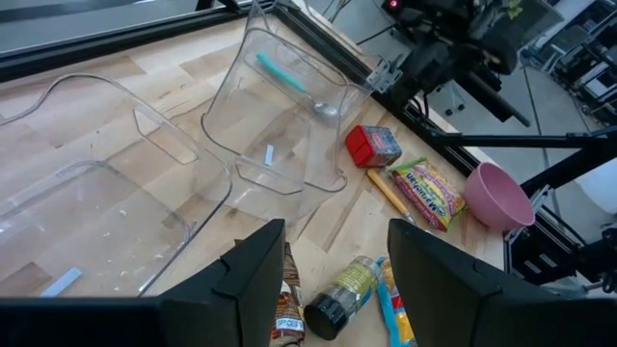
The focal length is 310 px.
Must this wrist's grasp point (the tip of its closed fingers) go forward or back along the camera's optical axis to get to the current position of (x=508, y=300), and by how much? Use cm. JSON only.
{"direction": "back", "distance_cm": 5.4}

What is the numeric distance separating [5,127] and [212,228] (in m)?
0.23

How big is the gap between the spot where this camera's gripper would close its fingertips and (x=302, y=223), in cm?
31.9

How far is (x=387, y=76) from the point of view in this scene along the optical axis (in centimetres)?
74.2

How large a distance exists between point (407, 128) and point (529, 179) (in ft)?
0.96

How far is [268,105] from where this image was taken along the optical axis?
529mm

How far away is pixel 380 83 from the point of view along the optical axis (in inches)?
28.84

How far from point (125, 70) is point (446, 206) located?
547 mm

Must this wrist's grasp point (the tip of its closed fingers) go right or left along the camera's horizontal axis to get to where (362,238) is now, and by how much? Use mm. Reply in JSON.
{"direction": "right", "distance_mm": 66}

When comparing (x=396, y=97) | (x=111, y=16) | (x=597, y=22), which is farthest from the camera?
(x=597, y=22)

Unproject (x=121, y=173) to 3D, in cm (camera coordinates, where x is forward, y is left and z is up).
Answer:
(34.2, 20.9, 0.3)

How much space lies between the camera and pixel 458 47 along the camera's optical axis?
1.559ft

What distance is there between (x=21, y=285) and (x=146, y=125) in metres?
0.21

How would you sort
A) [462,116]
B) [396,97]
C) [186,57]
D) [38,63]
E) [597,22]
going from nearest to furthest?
[38,63] < [186,57] < [396,97] < [462,116] < [597,22]

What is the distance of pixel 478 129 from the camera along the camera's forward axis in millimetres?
3122

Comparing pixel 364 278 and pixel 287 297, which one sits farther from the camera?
pixel 364 278

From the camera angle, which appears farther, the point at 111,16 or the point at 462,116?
the point at 462,116

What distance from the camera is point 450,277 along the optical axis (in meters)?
0.07

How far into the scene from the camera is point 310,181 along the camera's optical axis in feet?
1.57

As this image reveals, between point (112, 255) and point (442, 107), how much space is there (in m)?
3.33

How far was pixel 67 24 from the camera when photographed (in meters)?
1.47

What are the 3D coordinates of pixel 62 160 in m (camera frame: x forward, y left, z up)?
(0.319, 0.257, 0.017)

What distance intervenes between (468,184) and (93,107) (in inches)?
25.60

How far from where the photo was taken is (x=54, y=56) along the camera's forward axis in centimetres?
36.8

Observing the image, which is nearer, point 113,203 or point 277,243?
point 277,243

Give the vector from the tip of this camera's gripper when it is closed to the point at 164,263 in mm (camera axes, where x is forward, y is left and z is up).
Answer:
(201, 157, -68)

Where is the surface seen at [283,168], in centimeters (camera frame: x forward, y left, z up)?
(46.6, 4.1, 1.2)
